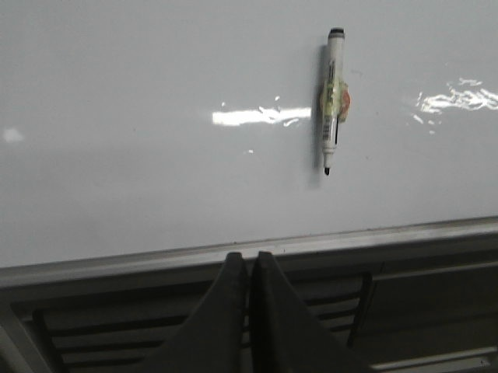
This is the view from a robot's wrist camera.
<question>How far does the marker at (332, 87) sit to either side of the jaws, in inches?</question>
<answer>Right: 3.1 inches</answer>
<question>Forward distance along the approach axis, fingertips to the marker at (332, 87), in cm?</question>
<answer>About 25.6 centimetres</answer>
